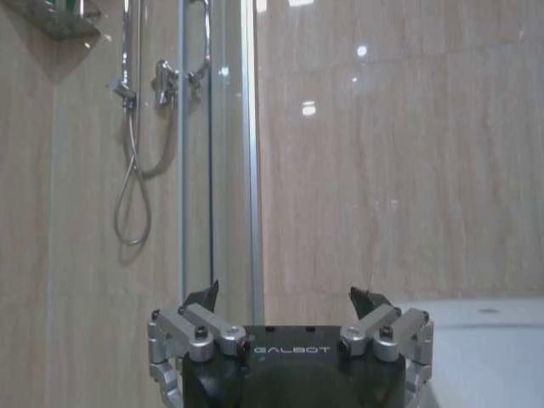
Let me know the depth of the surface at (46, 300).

It's roughly 1061 mm from the lens.

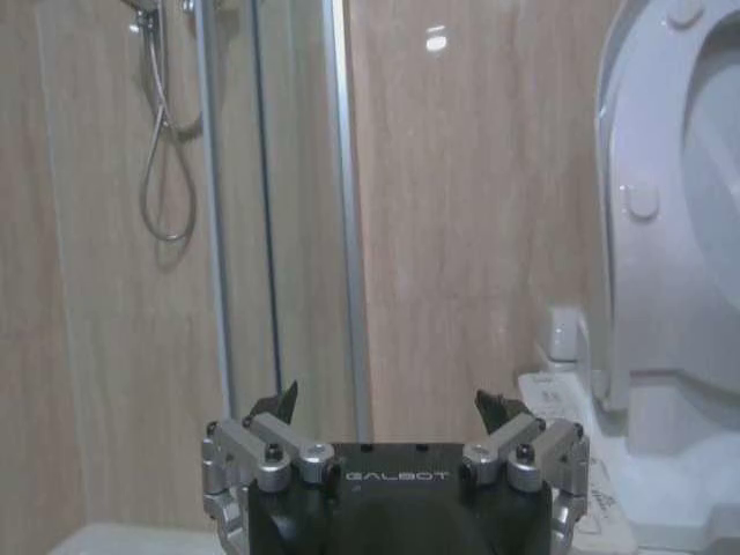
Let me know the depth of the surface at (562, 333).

It's roughly 614 mm from the lens.

